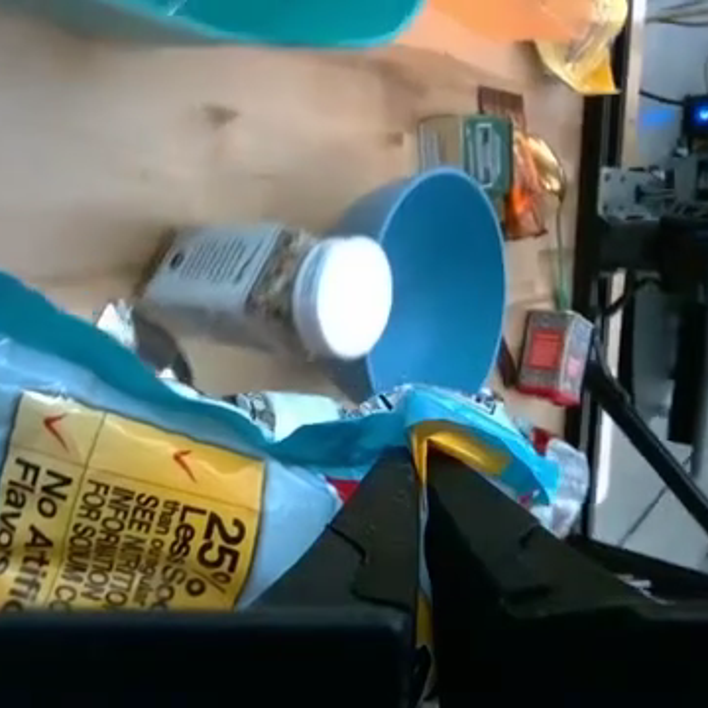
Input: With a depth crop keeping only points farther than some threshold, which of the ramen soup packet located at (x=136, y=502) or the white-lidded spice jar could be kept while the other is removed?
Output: the white-lidded spice jar
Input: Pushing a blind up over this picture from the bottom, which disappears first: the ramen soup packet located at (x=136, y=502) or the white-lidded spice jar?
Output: the ramen soup packet
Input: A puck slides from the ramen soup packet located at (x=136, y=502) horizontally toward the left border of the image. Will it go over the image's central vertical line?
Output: no
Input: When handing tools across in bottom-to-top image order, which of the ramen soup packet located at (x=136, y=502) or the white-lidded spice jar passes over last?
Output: the white-lidded spice jar
